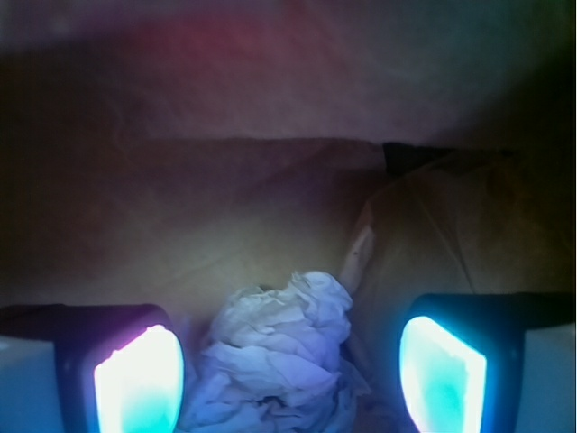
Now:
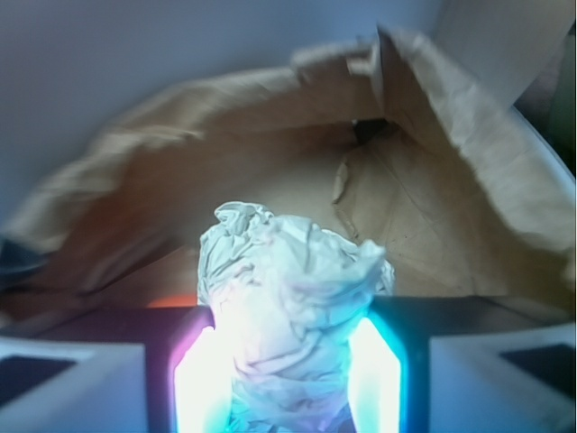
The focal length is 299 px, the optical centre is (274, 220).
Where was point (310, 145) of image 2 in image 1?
[297, 165]
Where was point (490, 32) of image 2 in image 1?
out of view
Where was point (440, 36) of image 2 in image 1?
out of view
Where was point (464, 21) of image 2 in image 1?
out of view
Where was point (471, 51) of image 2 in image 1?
out of view
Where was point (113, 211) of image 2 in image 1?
out of view
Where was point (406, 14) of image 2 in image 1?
out of view
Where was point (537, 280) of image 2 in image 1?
out of view
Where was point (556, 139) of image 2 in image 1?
out of view
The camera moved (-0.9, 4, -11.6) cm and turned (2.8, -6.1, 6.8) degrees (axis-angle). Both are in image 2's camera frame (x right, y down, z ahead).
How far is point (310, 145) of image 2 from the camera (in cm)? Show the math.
Same point in image 1: (297, 165)
Lens distortion: small
Without the rotation = (297, 165) rotated by (-2.8, 6.1, -6.8) degrees = (323, 175)
Shift in y = 175 - 145 = 30 px
Pixels from centre = 175 - 220 = -45 px
Depth = (focal length * move down - pixels from centre * move ahead) / shift = (299 * 4 - (-45) * (-11.6)) / 30 = (1196 - 522) / 30 = 674 / 30 = 22.5 cm
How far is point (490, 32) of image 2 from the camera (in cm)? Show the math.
Same point in image 1: out of view, so can't triangulate
Depth by eye ~ 16.5 cm
